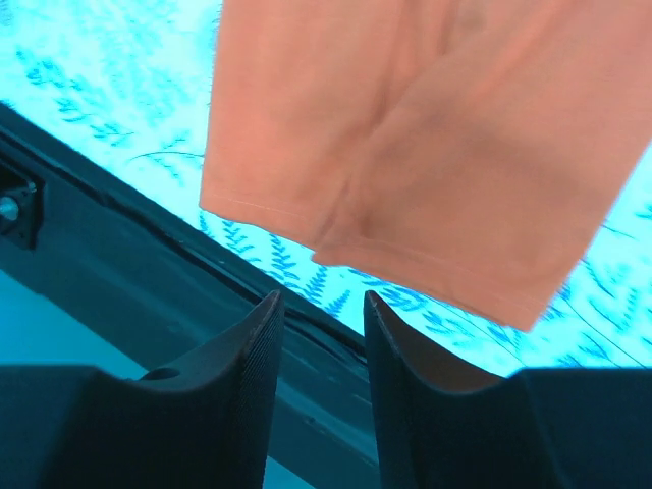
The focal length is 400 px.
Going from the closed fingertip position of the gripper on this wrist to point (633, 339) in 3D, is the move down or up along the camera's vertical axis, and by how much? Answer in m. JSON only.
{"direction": "down", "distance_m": 0.026}

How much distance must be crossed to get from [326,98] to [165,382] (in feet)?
0.573

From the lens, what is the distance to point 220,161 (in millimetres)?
239

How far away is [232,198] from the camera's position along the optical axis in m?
0.240

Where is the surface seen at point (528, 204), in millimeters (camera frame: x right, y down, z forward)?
(98, -22, 193)

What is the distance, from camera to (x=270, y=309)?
12.4cm

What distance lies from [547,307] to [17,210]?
1.260ft

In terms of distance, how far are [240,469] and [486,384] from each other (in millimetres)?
50

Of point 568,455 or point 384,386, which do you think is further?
point 384,386

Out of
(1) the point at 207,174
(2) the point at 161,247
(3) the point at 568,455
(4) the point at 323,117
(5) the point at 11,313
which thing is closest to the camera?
(3) the point at 568,455

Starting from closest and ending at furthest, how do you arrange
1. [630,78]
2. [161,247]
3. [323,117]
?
[630,78]
[323,117]
[161,247]

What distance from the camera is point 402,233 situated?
8.34 inches

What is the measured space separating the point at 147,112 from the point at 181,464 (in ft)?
0.815

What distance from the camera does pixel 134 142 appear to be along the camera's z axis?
10.42 inches

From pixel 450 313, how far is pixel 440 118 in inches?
4.18

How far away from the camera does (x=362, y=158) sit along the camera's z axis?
0.660 feet

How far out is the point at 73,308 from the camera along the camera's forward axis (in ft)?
1.134

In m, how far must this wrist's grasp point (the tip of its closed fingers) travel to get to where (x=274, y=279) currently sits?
0.116

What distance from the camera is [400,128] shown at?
0.630ft

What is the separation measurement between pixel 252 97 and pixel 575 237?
0.599ft

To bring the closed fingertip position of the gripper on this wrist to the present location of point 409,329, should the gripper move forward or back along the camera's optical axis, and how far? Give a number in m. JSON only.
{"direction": "back", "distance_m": 0.044}

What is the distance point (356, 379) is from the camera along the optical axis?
0.877ft

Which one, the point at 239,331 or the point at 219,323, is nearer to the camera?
the point at 239,331

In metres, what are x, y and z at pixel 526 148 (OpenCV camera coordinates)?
(0.094, -0.047, 0.186)

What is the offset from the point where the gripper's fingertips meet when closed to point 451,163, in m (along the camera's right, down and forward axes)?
(0.062, -0.061, 0.045)

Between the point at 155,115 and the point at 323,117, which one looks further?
the point at 155,115

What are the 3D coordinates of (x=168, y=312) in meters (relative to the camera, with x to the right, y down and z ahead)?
(-0.121, 0.048, 0.306)
